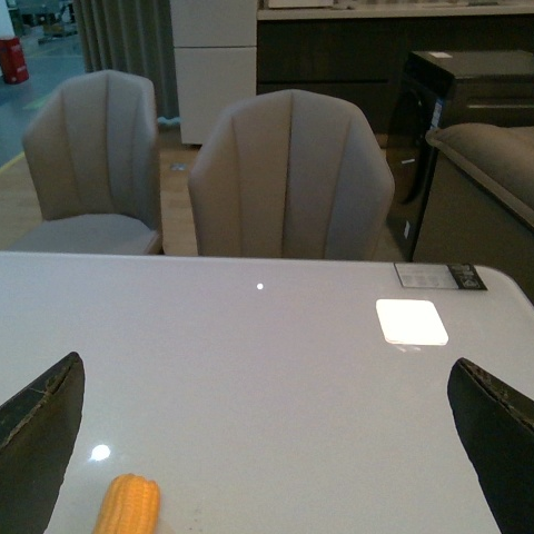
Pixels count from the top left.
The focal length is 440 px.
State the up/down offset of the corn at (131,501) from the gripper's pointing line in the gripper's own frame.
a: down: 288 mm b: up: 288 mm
a
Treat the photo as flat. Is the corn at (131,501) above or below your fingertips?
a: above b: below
b
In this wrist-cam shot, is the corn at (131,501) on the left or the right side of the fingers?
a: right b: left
b
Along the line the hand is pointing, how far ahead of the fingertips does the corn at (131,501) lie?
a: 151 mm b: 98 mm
a
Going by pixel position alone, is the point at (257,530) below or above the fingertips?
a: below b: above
a
